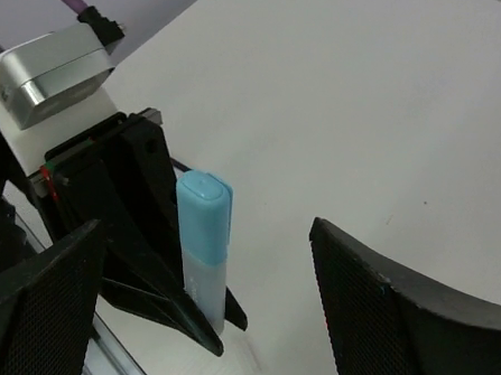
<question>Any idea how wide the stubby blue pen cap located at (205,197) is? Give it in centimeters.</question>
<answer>I'd put it at 2.2 centimeters.</answer>
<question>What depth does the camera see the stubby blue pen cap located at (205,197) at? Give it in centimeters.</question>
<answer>Depth: 16.8 centimeters.</answer>
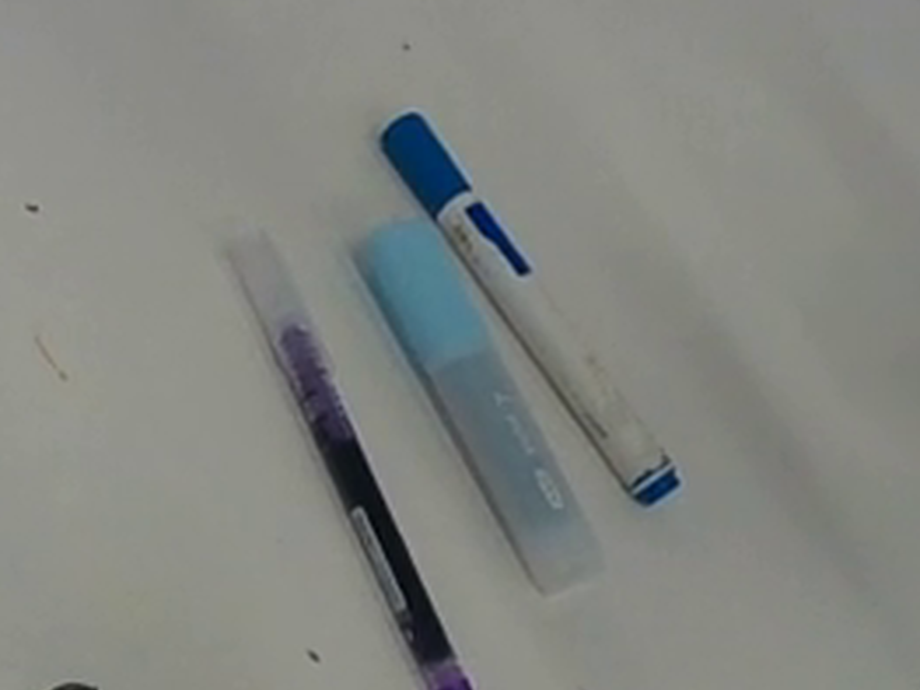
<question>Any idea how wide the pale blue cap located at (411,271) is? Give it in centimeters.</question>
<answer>I'd put it at 2.5 centimeters.</answer>
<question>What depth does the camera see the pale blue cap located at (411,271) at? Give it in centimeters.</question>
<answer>Depth: 40.1 centimeters.</answer>
